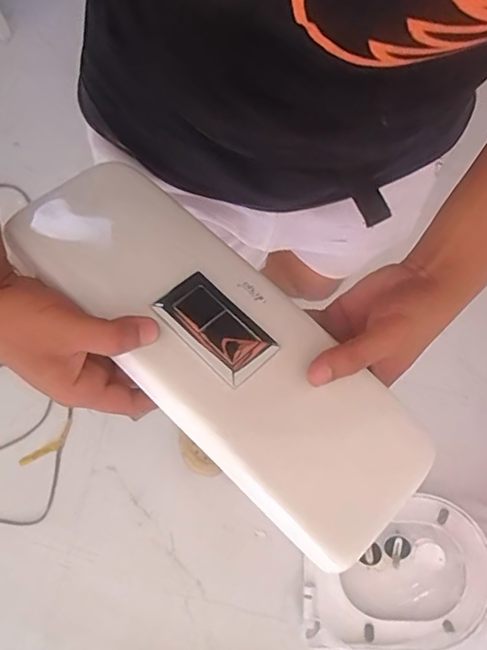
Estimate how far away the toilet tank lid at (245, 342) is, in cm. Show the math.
Opposite edges: (54, 188), (389, 523)
Actual size ~ 33.6 cm
Size in pixels = sqrt((389 - 54)**2 + (523 - 188)**2) = 474 px
Focal length ~ 540 px
Distance = focal length * actual size / size in pixels = 540 * 33.6 / 474 = 38.3 cm
